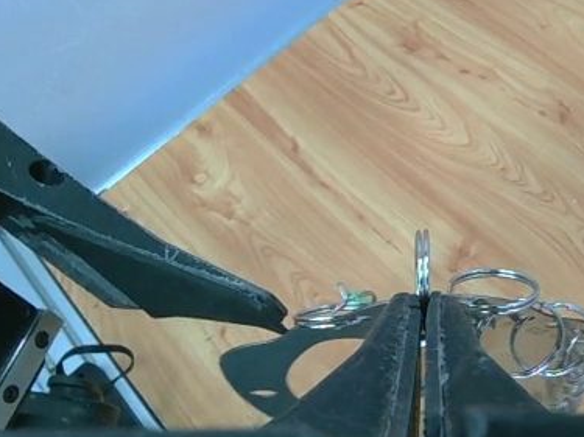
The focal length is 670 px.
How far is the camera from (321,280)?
0.614 metres

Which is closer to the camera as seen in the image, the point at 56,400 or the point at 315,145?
the point at 56,400

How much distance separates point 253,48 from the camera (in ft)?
2.592

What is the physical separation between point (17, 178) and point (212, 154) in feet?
1.692

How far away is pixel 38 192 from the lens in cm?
20.7

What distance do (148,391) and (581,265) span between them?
0.395 meters

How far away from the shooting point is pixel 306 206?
656mm

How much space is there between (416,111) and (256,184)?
0.580ft

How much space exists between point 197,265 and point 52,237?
0.042m

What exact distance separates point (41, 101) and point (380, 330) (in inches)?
25.40

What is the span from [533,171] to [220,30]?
376mm

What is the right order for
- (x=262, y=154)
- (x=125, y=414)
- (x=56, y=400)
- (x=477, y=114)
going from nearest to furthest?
1. (x=56, y=400)
2. (x=125, y=414)
3. (x=477, y=114)
4. (x=262, y=154)

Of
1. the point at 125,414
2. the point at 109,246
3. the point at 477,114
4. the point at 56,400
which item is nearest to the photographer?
the point at 109,246

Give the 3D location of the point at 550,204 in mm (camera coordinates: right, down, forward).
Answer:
(235, -13, 579)

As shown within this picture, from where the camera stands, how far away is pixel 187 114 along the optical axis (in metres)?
0.781

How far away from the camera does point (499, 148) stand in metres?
0.622

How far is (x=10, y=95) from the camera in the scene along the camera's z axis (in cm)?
67.6

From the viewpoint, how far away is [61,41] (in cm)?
66.9

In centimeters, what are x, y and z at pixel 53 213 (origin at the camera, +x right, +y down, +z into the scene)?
(-6.6, -0.1, 20.6)

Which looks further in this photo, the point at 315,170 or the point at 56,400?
the point at 315,170

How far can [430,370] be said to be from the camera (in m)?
0.095

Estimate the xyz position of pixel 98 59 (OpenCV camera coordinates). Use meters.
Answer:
(-0.183, -0.155, 0.701)
